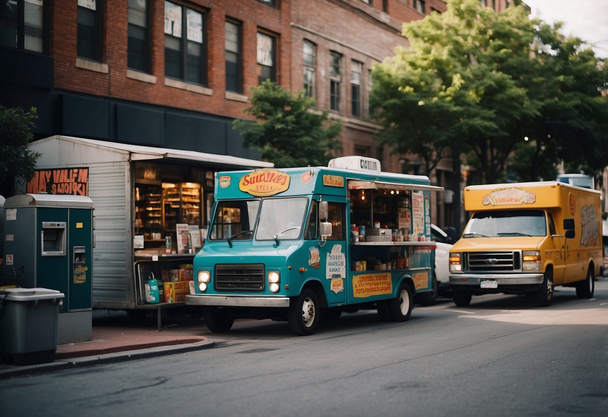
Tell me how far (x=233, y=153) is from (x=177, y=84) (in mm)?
2862

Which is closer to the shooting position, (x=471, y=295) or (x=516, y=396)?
(x=516, y=396)

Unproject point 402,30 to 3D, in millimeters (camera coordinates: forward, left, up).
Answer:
(31906, -4064, 7370)

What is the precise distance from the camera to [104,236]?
14.2 m

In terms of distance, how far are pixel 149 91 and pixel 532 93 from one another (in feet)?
50.5

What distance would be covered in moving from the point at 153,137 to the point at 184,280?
7662 mm

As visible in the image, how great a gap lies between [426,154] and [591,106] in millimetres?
7200

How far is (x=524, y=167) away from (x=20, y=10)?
31.3 metres

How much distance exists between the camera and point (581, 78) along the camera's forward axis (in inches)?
1221

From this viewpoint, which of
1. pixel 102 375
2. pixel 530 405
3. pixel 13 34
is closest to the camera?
pixel 530 405

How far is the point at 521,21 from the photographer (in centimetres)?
2933

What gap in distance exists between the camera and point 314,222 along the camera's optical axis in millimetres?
13078

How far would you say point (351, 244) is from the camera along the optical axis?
14117 millimetres

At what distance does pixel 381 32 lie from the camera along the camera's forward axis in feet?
112

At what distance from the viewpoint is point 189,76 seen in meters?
23.5

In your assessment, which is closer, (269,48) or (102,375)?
(102,375)

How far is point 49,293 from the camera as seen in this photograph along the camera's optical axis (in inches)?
393

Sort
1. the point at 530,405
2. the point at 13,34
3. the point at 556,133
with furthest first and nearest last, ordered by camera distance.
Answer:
the point at 556,133, the point at 13,34, the point at 530,405

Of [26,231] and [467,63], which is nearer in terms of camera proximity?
[26,231]

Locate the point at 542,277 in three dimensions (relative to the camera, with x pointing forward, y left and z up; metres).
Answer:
(17.23, -5.32, -1.54)

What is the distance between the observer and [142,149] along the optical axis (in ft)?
46.4

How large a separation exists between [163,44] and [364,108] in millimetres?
12527

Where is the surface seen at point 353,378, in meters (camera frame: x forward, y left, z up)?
(8.49, -0.55, -1.87)
